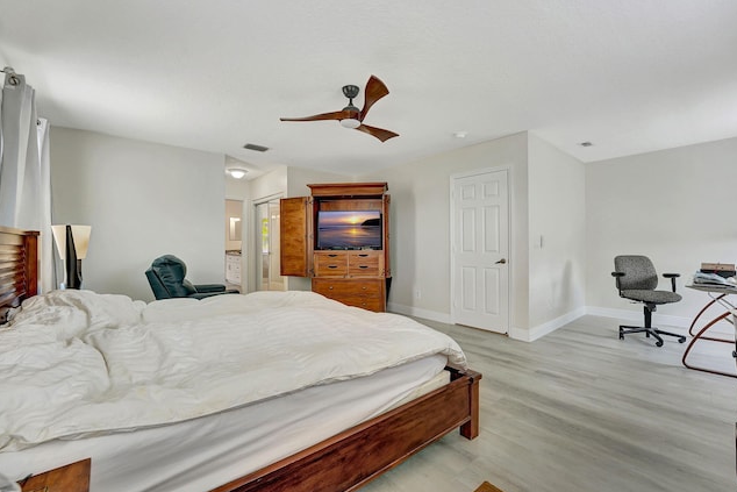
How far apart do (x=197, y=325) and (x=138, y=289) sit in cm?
285

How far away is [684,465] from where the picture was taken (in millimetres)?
1558

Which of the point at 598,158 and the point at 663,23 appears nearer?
the point at 663,23

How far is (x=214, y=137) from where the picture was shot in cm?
374

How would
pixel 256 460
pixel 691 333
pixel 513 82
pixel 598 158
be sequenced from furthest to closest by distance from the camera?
1. pixel 598 158
2. pixel 691 333
3. pixel 513 82
4. pixel 256 460

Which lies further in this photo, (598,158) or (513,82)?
(598,158)

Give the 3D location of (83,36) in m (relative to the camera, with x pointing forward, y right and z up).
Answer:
(1.94, -1.76, 1.29)

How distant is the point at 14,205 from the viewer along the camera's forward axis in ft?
6.32

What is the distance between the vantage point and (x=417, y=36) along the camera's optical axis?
1.93 meters

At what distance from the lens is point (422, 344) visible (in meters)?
1.57

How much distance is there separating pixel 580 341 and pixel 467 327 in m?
1.25

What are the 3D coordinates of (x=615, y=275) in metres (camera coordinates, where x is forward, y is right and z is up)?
(3.72, 2.96, -0.35)

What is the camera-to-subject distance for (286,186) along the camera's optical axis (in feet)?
16.7

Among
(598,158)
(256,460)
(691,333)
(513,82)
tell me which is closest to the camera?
(256,460)

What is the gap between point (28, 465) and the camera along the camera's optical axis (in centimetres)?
74

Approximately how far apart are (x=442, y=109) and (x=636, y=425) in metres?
2.79

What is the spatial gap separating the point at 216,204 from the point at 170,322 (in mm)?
2878

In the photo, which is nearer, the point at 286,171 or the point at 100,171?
the point at 100,171

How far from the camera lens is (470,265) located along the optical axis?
4134 millimetres

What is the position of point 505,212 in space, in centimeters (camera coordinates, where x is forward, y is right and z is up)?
(377, 165, 41)

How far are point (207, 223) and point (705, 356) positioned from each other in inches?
228

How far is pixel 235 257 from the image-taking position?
716cm

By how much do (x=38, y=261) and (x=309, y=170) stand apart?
3.65 metres
